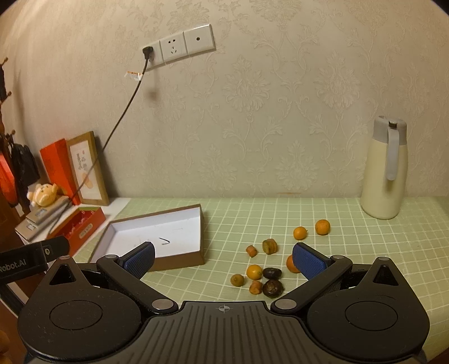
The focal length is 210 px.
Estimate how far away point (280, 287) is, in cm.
35.2
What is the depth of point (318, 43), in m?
0.405
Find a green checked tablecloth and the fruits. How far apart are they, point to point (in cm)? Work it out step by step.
Green checked tablecloth: pixel (365, 252), depth ~ 38.4 cm
Fruits: pixel (265, 270), depth ~ 38.9 cm
Gap in the image plane ~ 23.7 cm
Depth gap = 38.9 - 38.4 = 0.5 cm
Total distance = sqrt(gap in the image plane**2 + depth gap**2) = sqrt(23.7**2 + 0.5**2) = 23.7 cm
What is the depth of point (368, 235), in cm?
42.5
